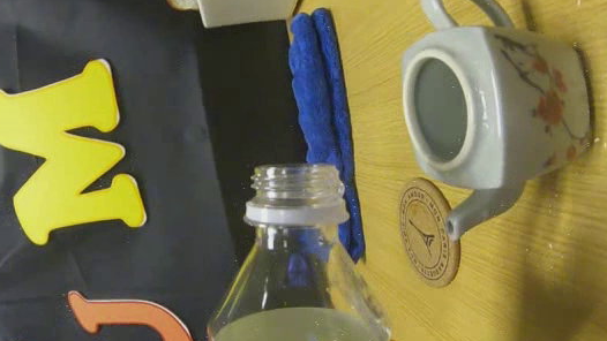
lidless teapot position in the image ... 492,101
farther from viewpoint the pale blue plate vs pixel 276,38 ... pale blue plate not visible
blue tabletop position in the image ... not in this picture
